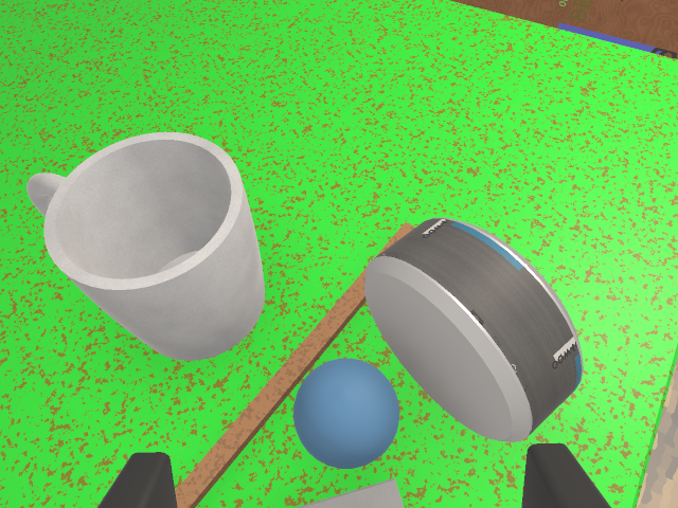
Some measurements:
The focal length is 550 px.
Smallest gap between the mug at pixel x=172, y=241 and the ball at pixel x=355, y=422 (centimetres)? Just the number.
4
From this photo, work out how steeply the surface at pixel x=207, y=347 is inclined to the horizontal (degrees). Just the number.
84
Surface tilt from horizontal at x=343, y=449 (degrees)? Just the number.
56
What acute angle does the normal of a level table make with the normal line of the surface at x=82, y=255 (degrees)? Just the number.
88
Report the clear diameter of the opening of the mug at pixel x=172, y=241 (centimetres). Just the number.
7
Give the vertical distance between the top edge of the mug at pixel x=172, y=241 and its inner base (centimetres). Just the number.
8
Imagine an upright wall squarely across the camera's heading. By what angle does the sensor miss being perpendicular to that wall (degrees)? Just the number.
33
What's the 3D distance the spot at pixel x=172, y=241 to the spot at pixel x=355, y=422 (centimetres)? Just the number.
14
